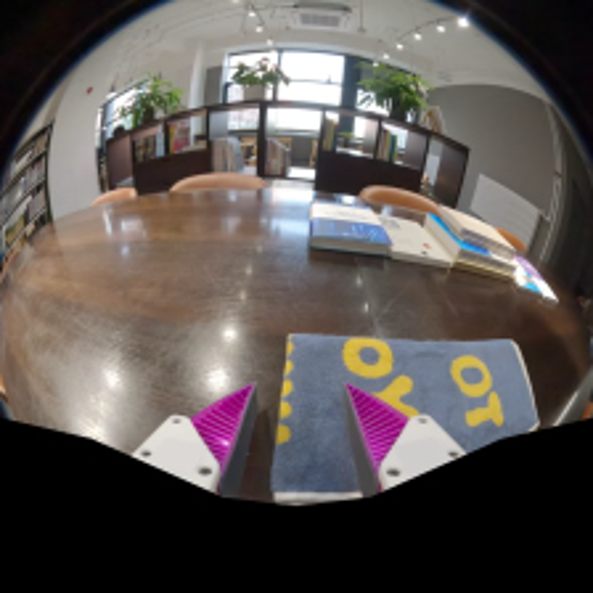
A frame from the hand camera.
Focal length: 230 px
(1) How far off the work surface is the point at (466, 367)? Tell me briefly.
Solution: Its height is 0.019 m.
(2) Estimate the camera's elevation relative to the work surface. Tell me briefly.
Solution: It's 0.206 m up.
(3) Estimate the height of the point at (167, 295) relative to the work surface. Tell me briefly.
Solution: Its height is 0.000 m.
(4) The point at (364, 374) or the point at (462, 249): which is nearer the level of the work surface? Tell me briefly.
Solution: The point at (364, 374) is lower.
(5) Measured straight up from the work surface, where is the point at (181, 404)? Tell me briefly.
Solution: Its height is 0.000 m.
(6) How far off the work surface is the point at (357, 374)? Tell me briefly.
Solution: Its height is 0.019 m.
